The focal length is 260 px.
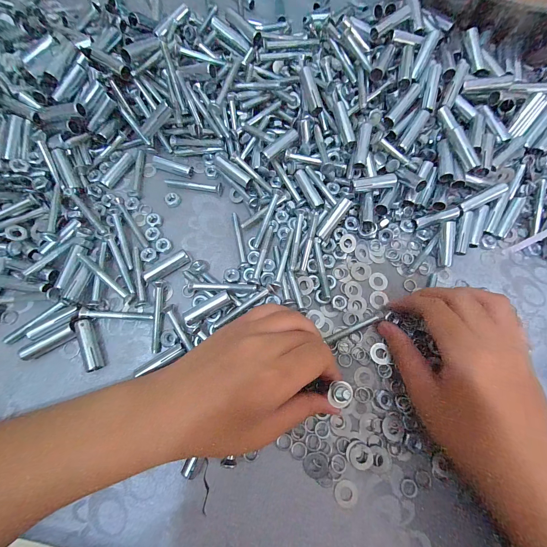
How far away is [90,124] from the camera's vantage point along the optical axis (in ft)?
0.80

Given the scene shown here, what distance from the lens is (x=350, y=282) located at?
0.23m

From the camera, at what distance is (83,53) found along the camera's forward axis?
238 millimetres

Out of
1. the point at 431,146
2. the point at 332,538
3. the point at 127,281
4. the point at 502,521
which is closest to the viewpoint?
the point at 502,521

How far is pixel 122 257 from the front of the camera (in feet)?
0.74

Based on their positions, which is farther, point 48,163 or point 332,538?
point 48,163

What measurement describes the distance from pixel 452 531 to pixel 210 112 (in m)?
0.38

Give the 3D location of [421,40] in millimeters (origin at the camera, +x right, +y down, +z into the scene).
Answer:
(134, -212, 237)

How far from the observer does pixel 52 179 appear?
0.24m

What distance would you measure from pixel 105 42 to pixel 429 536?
1.588ft

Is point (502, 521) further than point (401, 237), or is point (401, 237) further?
point (401, 237)

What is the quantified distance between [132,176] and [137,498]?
264mm

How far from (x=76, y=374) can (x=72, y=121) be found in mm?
221

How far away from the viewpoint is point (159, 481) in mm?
181

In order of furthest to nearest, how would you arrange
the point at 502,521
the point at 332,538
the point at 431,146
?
the point at 431,146 > the point at 332,538 > the point at 502,521

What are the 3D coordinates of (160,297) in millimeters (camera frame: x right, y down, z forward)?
(-94, 20, 219)

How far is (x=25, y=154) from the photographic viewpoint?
0.23 m

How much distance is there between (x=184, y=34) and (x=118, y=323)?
271mm

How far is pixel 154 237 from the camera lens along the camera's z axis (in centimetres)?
23.5

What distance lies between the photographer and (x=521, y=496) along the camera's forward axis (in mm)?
141

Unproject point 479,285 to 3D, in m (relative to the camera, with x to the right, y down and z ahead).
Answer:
(0.185, 0.011, 0.234)

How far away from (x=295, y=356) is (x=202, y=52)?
0.28 m
